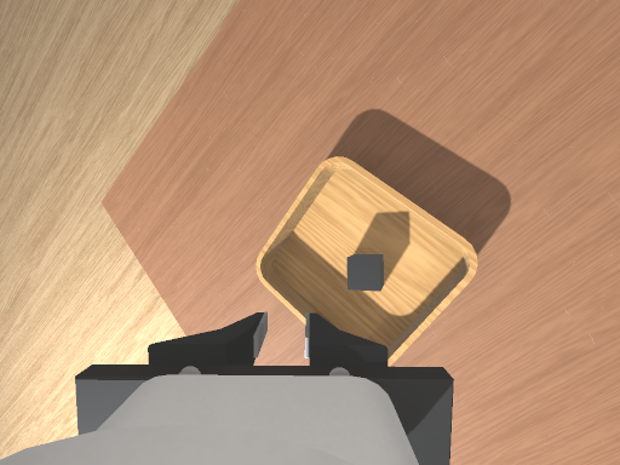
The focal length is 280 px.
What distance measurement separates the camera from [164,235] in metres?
0.480

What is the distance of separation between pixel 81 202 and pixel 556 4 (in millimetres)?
2049

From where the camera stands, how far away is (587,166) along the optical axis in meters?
0.276

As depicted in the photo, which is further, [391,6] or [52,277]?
[52,277]

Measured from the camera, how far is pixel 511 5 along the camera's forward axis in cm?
29.5

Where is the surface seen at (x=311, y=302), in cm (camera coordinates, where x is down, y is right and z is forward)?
(9.6, 0.3, 38.2)

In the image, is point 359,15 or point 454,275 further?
point 359,15

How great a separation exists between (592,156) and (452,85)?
15.6cm

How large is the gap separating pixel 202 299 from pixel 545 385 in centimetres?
45.8

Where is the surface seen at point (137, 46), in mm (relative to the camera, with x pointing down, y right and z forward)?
(-947, -879, 1408)

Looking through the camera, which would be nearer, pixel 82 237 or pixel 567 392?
pixel 567 392

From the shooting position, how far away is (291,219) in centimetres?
35.6

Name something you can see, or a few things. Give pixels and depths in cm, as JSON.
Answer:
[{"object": "tray", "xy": [365, 227], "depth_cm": 35.3}, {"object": "cube", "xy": [366, 271], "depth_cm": 31.6}]

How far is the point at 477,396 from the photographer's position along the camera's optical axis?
316 millimetres

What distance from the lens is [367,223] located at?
0.352 meters

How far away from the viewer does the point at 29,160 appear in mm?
1771

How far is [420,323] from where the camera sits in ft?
0.968

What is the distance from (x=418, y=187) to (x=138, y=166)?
1.555ft
